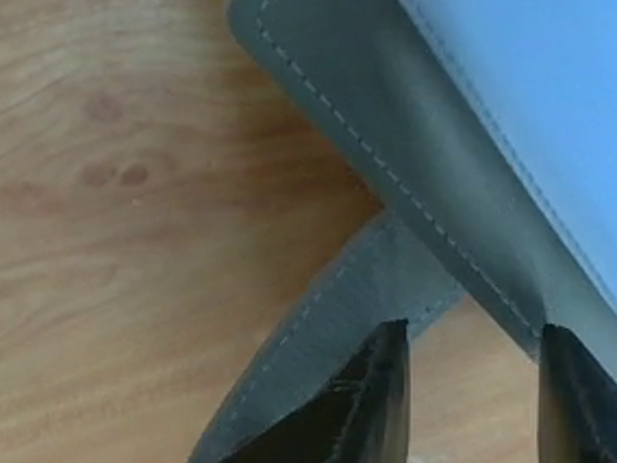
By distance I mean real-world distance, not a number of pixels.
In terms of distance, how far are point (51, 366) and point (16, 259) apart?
0.066 ft

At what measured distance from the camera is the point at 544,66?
0.110m

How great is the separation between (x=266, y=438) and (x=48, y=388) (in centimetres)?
7.7

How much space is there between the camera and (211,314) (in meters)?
0.159

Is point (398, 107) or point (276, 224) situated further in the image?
point (276, 224)

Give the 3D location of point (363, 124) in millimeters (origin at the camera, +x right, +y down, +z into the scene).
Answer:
(8, -14, 124)

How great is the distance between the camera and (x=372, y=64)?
0.397 feet

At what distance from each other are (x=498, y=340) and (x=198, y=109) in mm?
64

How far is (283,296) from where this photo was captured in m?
0.158

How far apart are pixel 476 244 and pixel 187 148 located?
0.046 m

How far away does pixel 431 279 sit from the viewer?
14.7 cm

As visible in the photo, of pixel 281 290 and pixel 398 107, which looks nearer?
pixel 398 107

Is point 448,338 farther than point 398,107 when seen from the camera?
Yes

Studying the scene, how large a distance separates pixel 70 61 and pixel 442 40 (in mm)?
58

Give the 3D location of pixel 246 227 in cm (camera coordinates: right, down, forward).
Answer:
(-0.9, -0.1, 15.2)

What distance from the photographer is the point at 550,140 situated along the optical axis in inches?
4.42

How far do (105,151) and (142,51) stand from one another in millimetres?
17

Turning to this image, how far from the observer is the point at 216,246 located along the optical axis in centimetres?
15.4

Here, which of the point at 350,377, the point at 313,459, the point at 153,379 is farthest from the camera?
the point at 153,379

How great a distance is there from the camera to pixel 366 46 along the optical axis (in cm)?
12.0

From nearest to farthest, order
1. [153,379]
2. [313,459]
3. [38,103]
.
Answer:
[313,459]
[38,103]
[153,379]

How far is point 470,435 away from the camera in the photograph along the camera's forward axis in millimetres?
172

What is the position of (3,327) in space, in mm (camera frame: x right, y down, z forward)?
(-47, 15, 160)
